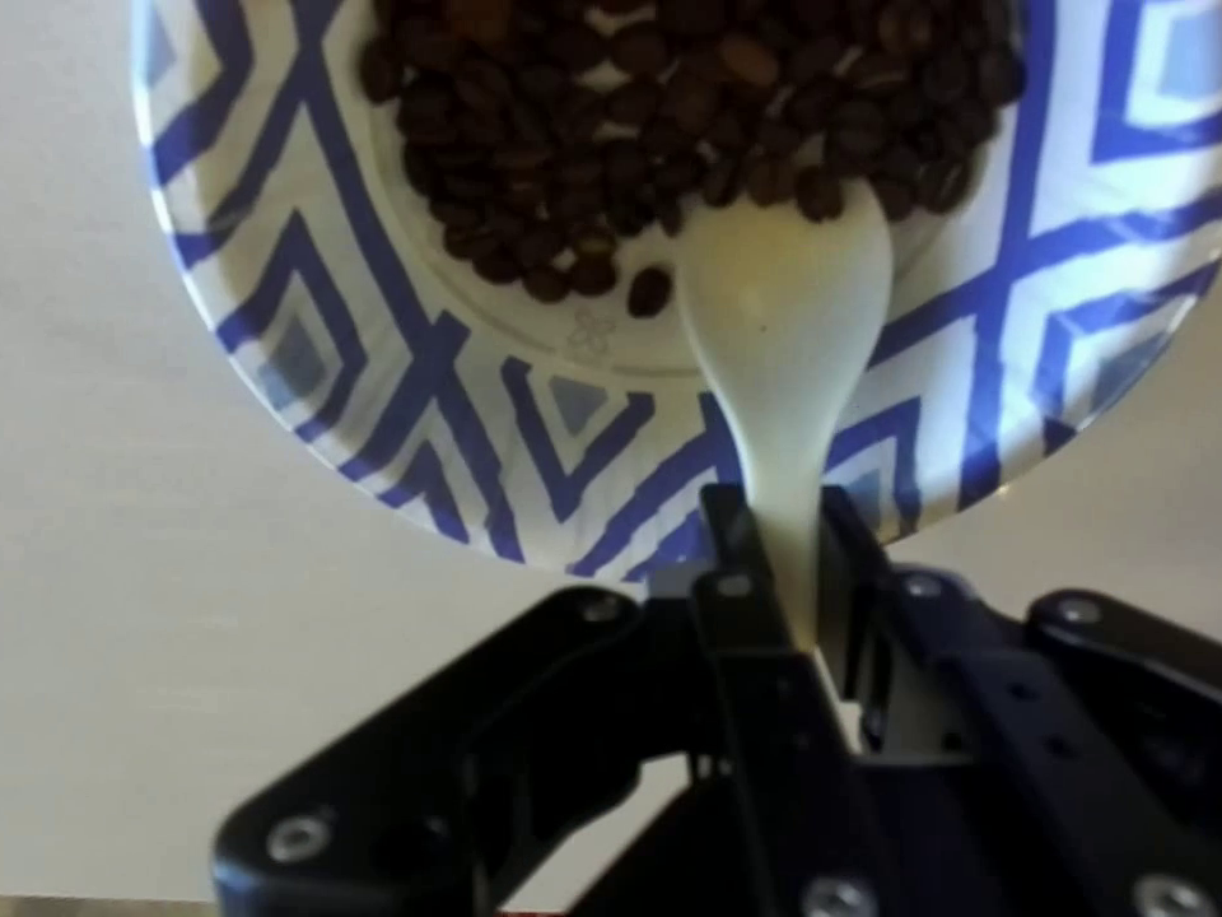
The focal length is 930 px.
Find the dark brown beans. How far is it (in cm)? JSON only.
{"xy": [569, 153], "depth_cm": 15.7}
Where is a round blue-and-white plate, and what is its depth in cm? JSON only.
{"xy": [544, 497], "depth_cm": 17.5}
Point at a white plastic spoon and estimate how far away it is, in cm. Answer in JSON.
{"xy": [784, 306], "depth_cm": 16.1}
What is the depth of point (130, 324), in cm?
18.5
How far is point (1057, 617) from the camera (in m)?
0.118
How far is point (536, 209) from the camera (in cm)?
16.3
